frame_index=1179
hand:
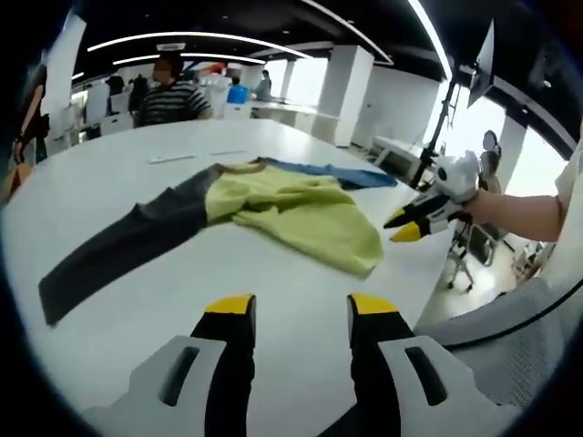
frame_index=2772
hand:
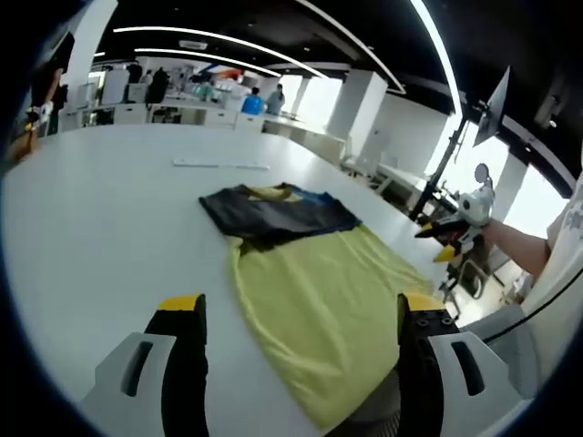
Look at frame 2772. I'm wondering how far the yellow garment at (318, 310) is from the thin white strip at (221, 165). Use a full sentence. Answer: In the real scene, the thin white strip at (221, 165) and the yellow garment at (318, 310) are separated by 44.6 centimeters, point to point.
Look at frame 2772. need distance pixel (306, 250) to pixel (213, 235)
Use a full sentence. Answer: Between pixel (306, 250) and pixel (213, 235), the distance is 15.0 centimeters.
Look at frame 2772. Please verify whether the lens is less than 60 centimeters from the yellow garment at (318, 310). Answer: yes
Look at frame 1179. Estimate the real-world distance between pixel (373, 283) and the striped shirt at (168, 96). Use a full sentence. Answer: Taking depth into account, pixel (373, 283) and the striped shirt at (168, 96) are 123.9 centimeters apart.
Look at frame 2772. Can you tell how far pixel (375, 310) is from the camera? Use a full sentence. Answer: Pixel (375, 310) has a depth from the camera of 24.9 centimeters.
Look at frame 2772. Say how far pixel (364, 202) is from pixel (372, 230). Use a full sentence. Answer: Pixel (364, 202) and pixel (372, 230) sit about 18.7 centimeters from each other.
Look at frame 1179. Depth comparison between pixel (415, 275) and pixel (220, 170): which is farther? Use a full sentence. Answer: Between pixel (415, 275) and pixel (220, 170), the greater distance from the camera belongs to pixel (220, 170).
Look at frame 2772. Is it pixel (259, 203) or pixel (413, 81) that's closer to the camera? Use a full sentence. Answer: The nearer to the camera, of pixel (259, 203) and pixel (413, 81), is pixel (259, 203).
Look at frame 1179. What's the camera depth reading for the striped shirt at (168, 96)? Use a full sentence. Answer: From where the picture was taken, the striped shirt at (168, 96) is about 73.8 centimeters away.
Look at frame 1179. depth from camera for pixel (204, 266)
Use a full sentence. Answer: Pixel (204, 266) has a depth from the camera of 19.4 centimeters.
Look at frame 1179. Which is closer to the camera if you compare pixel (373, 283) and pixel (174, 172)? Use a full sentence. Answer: Of pixel (373, 283) and pixel (174, 172), the shallower in depth is pixel (373, 283).
